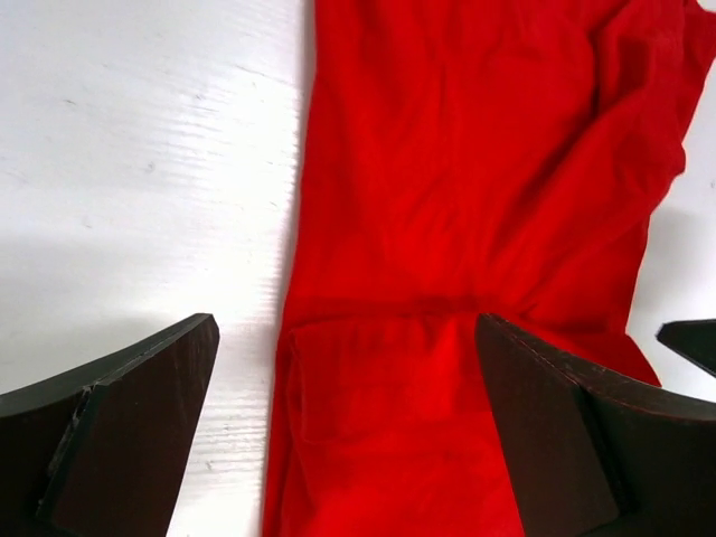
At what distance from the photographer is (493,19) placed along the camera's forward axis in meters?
0.22

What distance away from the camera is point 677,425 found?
5.7 cm

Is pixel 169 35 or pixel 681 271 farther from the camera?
pixel 681 271

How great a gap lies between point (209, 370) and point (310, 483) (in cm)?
9.4

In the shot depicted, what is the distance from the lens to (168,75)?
0.560 feet

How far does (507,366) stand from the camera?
0.397ft

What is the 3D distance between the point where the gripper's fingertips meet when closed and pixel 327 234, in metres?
0.06

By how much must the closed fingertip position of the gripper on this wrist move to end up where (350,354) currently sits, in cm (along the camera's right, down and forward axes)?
(0.1, 2.1, 5.8)

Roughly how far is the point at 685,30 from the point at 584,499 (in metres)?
0.31

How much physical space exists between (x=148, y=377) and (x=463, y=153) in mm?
175

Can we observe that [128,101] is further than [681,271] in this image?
No

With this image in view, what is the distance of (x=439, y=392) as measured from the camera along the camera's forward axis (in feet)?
0.75

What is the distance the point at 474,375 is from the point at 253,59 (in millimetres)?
185

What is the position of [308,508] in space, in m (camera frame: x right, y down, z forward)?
(-0.025, 0.111, 0.206)

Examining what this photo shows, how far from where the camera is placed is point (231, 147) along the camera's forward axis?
0.18 meters

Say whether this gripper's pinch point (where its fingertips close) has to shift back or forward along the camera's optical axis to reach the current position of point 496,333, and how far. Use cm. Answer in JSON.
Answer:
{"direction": "back", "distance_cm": 1.8}

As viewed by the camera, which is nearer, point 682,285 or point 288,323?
point 288,323

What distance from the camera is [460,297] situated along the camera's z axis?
9.03 inches

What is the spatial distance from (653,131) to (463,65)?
0.13 meters

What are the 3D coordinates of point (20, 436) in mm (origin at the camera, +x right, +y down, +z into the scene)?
(-51, 24, 65)

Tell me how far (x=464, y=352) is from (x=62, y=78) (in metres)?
0.21

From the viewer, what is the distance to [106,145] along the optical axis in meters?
0.17

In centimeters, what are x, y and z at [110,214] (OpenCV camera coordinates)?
(-9.8, -2.4, 16.9)

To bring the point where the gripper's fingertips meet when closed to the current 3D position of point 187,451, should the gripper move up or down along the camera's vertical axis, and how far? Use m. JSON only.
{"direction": "down", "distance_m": 0.035}

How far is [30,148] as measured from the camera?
0.16 meters

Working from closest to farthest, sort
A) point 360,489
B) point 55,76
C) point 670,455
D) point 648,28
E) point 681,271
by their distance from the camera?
point 670,455
point 55,76
point 360,489
point 648,28
point 681,271

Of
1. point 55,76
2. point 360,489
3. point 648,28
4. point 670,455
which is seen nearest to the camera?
point 670,455
